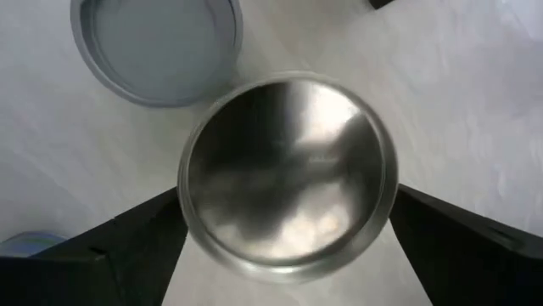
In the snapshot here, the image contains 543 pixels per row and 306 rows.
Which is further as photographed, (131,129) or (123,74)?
(131,129)

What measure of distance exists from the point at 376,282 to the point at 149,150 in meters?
0.198

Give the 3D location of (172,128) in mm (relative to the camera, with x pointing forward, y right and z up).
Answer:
(184, -64, 16)

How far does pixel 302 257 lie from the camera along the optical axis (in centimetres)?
10.2

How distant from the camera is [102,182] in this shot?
18.9 cm

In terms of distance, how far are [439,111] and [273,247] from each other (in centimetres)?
16.0

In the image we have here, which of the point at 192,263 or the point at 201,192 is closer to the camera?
the point at 201,192

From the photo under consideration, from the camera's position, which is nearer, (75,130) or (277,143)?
(277,143)

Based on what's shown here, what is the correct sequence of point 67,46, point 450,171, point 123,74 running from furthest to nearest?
point 450,171, point 67,46, point 123,74

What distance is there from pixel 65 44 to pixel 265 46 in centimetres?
12.3

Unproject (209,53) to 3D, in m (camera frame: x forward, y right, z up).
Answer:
(0.123, -0.027, 0.044)

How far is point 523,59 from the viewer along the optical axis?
18.7 centimetres

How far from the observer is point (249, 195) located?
0.321ft

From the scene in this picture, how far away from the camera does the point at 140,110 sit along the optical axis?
0.591 ft

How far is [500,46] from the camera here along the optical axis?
0.603ft

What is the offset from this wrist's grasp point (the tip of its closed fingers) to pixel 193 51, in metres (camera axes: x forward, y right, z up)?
(0.013, -0.044, 0.063)

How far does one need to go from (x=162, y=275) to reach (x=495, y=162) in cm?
23.3

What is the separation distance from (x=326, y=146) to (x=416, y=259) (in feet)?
0.154

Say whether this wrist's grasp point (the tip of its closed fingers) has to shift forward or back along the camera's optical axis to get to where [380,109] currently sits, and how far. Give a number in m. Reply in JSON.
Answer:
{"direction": "forward", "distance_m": 0.080}

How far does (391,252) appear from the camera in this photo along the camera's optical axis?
0.699 ft

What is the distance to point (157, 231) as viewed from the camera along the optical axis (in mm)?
80

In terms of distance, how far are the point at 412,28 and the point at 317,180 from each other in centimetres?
14.2

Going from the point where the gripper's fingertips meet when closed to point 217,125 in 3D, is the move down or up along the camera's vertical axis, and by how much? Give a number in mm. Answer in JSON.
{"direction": "up", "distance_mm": 28}

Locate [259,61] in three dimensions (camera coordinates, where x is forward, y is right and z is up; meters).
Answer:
(0.178, -0.006, 0.058)

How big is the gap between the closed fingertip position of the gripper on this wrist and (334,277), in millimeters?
138

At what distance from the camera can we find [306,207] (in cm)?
10.0

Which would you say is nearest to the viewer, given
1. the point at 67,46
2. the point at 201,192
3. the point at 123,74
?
the point at 201,192
